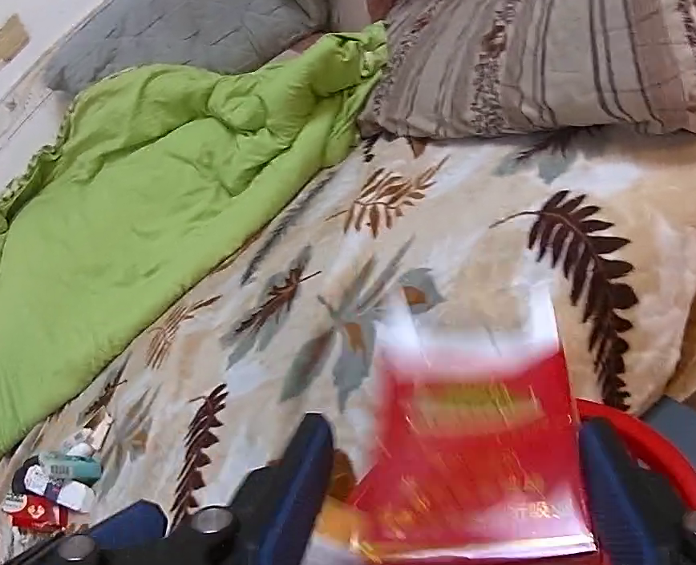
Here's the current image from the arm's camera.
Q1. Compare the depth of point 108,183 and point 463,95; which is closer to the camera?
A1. Point 463,95.

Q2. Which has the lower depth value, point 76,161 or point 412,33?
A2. Point 412,33.

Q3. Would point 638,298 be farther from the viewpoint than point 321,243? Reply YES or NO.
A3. NO.

